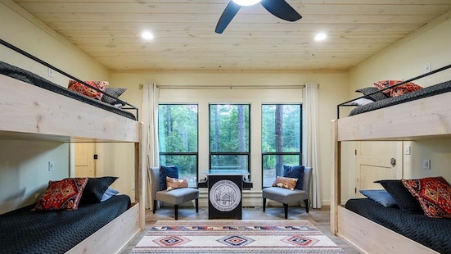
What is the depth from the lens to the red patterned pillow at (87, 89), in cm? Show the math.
Edge pixels: (68, 81), (105, 90)
Actual span across the view ≈ 37.2 cm
Span in pixels = √((105 − 68)² + (90 − 81)²) = 38 px
Focal length ≈ 230 px
Distance = focal length × actual span ÷ span in pixels = 230 × 37.2 ÷ 38 = 225.2 cm
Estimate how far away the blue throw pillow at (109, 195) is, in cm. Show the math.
Edge pixels: (100, 201), (119, 191)
Actual span across the view ≈ 24.9 cm
Span in pixels = √((119 − 100)² + (201 − 191)²) = 21 px
Distance = focal length × actual span ÷ span in pixels = 230 × 24.9 ÷ 21 = 272.7 cm
